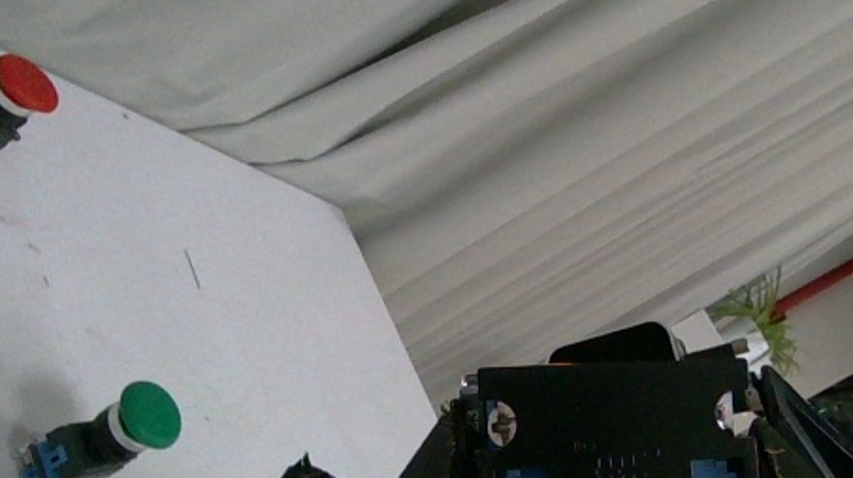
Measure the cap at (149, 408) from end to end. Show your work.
True span ≈ 3.4 cm
Edges: (149, 382), (149, 446)
Span in the image = 446 - 382 = 64 px
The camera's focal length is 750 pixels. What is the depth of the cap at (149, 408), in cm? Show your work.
Depth = focal length · true span / span in the image = 750 · 3.4 / 64 = 39.8 cm
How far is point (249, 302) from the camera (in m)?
0.674
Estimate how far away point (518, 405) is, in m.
0.087
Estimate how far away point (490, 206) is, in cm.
104.1
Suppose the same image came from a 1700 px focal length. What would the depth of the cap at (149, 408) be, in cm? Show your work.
Depth = focal length · true span / span in the image = 1700 · 3.4 / 64 = 90.3 cm
